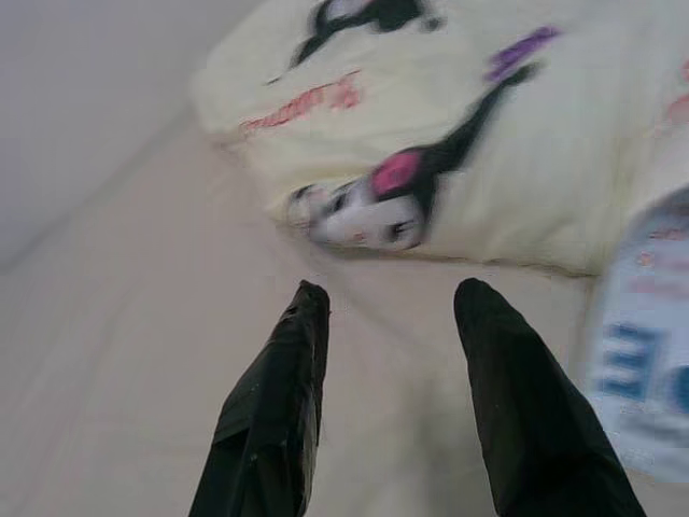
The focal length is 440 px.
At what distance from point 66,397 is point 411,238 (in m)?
0.449

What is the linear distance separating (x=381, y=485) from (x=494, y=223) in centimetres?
19.5

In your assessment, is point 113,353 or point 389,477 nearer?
point 389,477

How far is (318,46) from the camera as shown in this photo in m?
0.512

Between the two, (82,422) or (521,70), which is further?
(82,422)

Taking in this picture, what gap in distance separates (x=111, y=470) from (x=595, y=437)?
479 mm

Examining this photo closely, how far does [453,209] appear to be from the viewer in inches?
11.96

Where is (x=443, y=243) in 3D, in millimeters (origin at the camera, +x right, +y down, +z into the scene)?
(70, -12, 325)

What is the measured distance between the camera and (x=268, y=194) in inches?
17.81

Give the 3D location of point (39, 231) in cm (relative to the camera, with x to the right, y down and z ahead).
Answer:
(-58.0, -5.5, 83.0)

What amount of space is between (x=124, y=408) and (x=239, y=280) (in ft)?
0.583

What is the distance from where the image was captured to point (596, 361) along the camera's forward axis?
0.256 meters

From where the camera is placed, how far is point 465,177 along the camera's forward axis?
0.960 ft

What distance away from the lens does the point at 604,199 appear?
0.256m

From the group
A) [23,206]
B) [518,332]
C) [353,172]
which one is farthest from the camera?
[23,206]

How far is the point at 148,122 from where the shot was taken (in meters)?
0.791

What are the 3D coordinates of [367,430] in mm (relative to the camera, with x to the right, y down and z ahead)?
(15, 126, 326)

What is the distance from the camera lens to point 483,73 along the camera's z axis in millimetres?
379

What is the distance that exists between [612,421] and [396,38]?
39.4 cm

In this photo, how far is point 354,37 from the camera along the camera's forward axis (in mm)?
483

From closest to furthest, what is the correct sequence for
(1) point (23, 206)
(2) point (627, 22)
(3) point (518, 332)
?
1. (3) point (518, 332)
2. (2) point (627, 22)
3. (1) point (23, 206)

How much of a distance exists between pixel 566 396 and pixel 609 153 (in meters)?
0.232
